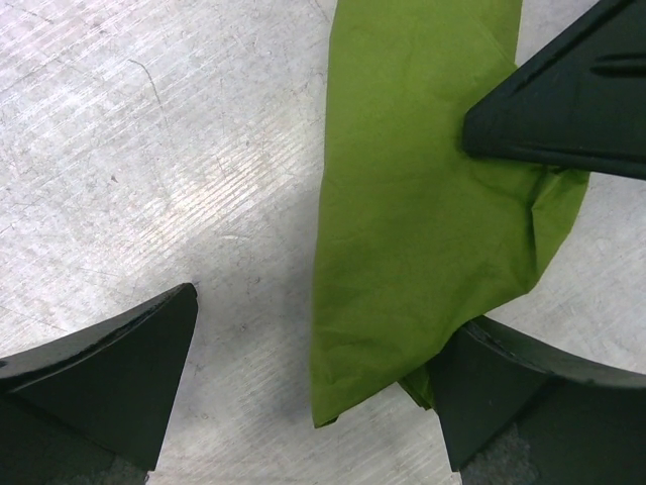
[request] Along the viewing direction, how far away is the green napkin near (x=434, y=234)? Tell me briefly.
[reply] Estimated at 121 mm.
[request] L/R offset to the green napkin from the tips? Tell me briefly.
[reply] Just about 40 mm right.
